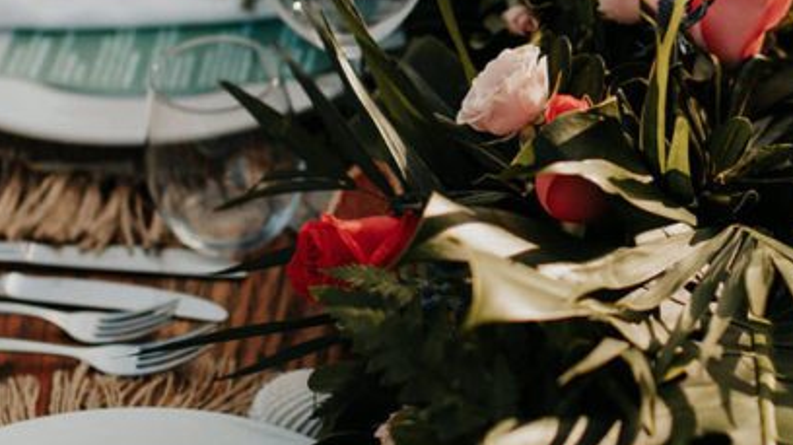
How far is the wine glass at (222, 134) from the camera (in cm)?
123.9
